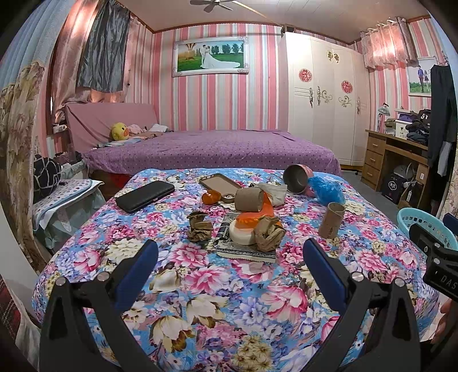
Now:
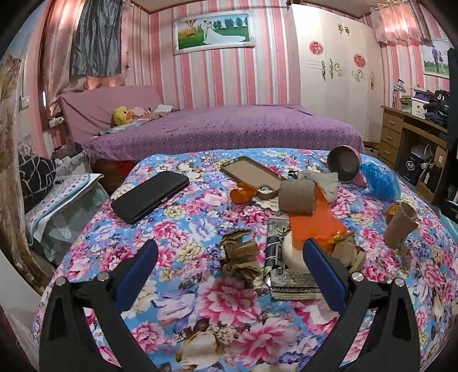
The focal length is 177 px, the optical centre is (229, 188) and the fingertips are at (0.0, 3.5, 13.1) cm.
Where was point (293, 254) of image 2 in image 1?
[234, 231]
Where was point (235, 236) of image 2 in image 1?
[196, 215]
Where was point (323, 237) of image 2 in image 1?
[252, 218]
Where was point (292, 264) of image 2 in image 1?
[234, 238]
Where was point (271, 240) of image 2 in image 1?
[223, 224]
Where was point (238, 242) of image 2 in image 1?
[198, 219]
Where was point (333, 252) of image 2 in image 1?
[255, 226]
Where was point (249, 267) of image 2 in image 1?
[202, 231]
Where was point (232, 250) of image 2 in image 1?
[193, 223]
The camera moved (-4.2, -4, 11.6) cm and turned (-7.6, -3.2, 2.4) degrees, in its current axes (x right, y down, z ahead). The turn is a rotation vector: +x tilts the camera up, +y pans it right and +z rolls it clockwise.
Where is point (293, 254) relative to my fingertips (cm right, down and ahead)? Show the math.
Match in image 1: (234, 231)
Lens distortion: too large to triangulate
Depth ≈ 16.8 cm
Right of the camera ≈ 6.8 cm
Down from the camera ≈ 7.0 cm
Offset = (right, down, depth) - fingertips = (6.8, 7.0, 16.8) - (0.0, 3.5, 13.1) = (6.8, 3.5, 3.7) cm
If I closed now, would that point be between the fingertips? no
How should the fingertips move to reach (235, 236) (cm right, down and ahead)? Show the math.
Match in image 1: (196, 215)
Lens distortion: small
Corrected for the turn = (196, 215) rotated by (7.6, 3.2, -2.4) degrees = (207, 192)
Parallax in y = 192 - 236 = -44 px
Pixels from centre = 192 - 188 = 4 px
Depth = (focal length * move down - pixels from centre * move ahead) / parallax = (177 * (-4) - 4 * 11.6) / (-44) = (-708 - 46.4) / (-44) = -754.4 / (-44) = 17.1 cm
Right of the camera ≈ 0.6 cm
Down from the camera ≈ 4.8 cm
Offset = (right, down, depth) - fingertips = (0.6, 4.8, 17.1) - (0.0, 3.5, 13.1) = (0.6, 1.3, 4.0) cm
If I closed now, would that point be between the fingertips? no
